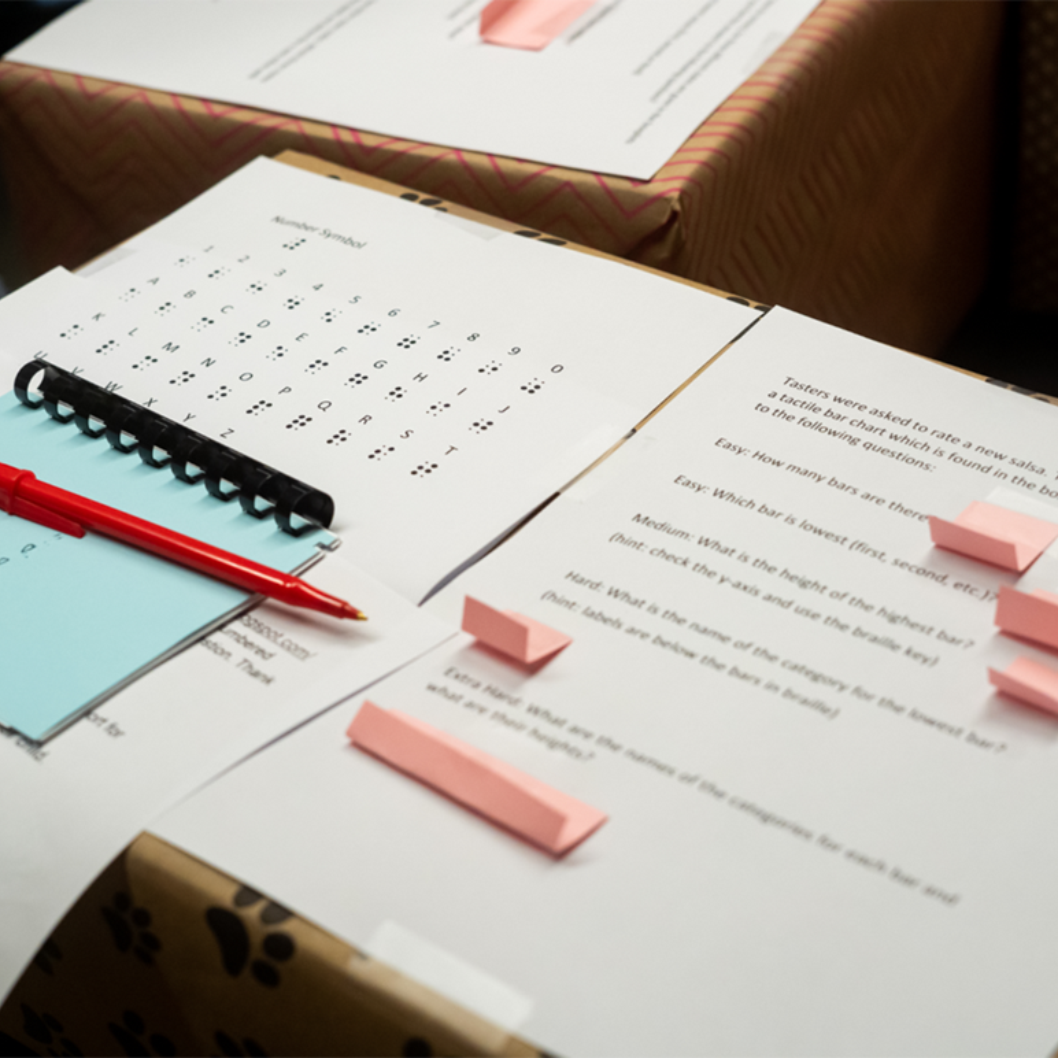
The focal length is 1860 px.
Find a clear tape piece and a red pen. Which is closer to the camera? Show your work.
Clear tape piece: pixel (450, 976), depth ≈ 44.8 cm
Red pen: pixel (118, 526), depth ≈ 55.1 cm
Compare the depths: 44.8 < 55.1
Closer to the camera: clear tape piece
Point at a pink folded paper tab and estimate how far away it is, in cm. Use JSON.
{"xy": [476, 781], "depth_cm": 47.9}
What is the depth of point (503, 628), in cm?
51.5
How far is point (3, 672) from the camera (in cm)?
51.6
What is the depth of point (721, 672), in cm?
50.6
